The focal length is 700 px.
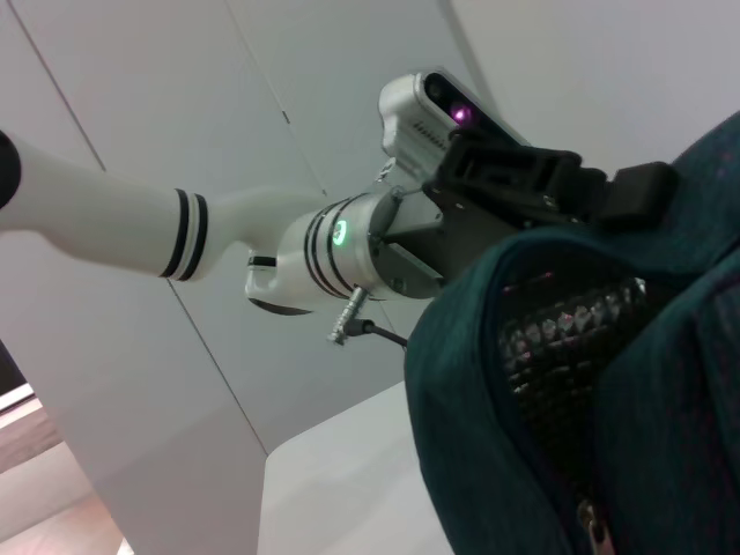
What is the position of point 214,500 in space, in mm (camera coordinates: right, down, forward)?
(-343, 464, 1484)

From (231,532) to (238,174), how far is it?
2.510 feet

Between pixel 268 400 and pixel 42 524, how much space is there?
9.020 ft

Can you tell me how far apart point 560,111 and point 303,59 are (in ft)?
1.728

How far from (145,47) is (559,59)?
30.49 inches

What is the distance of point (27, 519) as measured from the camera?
11.704 ft

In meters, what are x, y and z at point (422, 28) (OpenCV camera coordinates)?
(0.084, -0.470, 1.315)

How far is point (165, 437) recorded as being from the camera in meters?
1.438

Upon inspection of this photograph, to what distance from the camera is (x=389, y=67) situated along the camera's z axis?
4.355 ft

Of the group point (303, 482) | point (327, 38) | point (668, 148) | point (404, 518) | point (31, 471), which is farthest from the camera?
point (31, 471)

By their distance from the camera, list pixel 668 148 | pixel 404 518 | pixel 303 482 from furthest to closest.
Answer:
1. pixel 668 148
2. pixel 303 482
3. pixel 404 518

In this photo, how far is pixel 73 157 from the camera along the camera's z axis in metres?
1.336

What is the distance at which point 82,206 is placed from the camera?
388mm

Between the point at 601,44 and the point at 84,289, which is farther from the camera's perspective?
the point at 84,289

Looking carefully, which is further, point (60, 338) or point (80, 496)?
point (80, 496)

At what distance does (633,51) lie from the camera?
787 mm

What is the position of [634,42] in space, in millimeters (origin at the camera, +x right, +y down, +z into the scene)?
(281, -261, 776)

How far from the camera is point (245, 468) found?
146.7 centimetres

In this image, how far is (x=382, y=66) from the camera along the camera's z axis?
1.327 m

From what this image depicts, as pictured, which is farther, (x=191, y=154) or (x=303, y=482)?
(x=191, y=154)

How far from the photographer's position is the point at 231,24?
1311mm

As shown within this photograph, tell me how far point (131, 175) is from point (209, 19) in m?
0.328

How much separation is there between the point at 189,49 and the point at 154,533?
3.261ft
